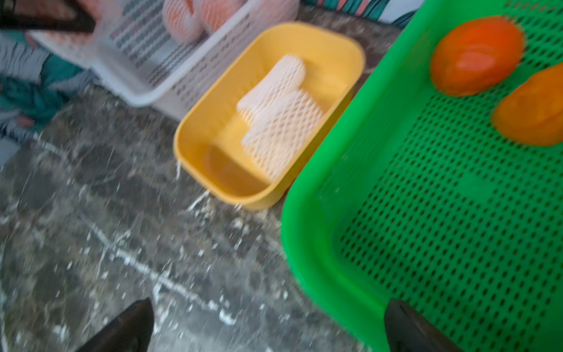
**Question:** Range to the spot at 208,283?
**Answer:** 281 mm

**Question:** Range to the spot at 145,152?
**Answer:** 384 mm

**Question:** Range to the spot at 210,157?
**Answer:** 349 mm

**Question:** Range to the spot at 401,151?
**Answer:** 297 mm

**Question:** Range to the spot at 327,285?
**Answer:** 173 mm

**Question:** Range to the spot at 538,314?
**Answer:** 217 mm

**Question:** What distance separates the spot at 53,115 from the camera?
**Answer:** 515 mm

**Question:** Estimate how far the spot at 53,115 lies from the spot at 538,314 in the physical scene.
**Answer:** 852 mm

